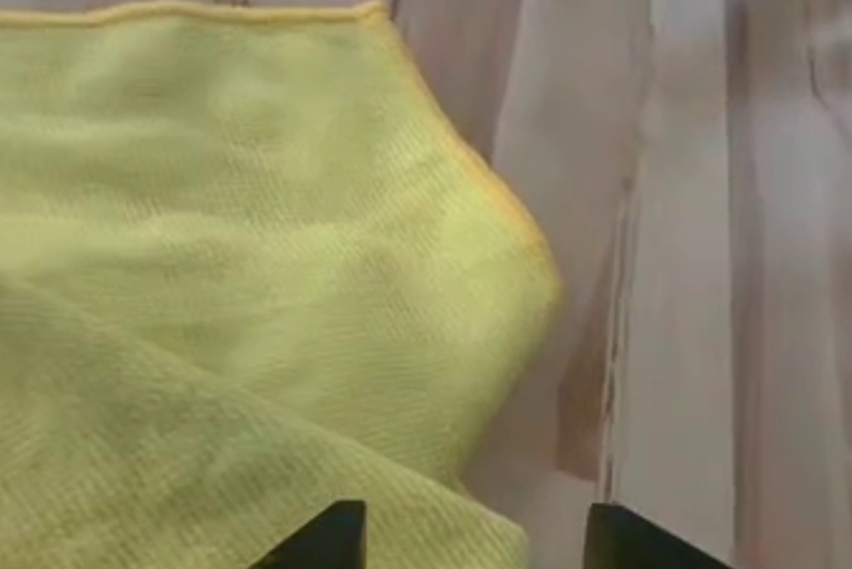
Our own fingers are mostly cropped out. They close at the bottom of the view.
Is the yellow towel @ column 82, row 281 at a distance of less than 0.2 meters from the tips of the gripper fingers? Return a boolean. true
